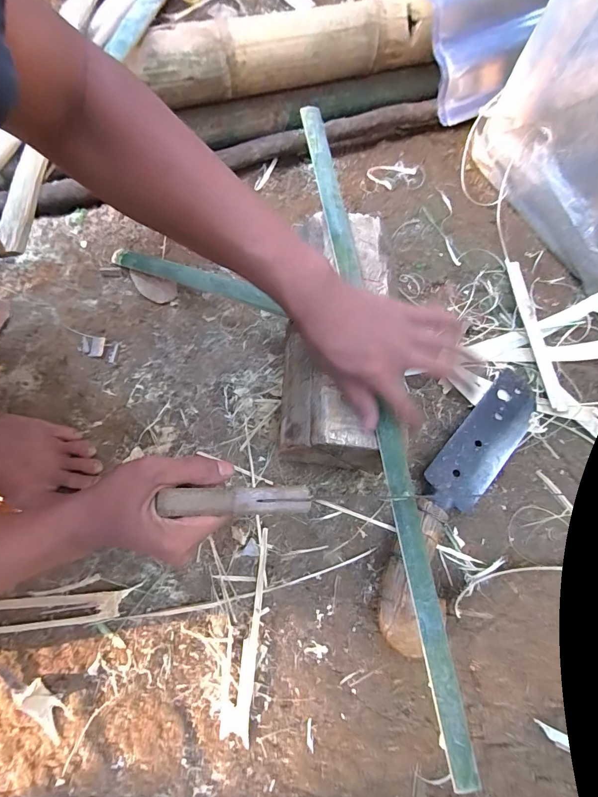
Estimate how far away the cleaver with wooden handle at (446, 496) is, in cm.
44.5
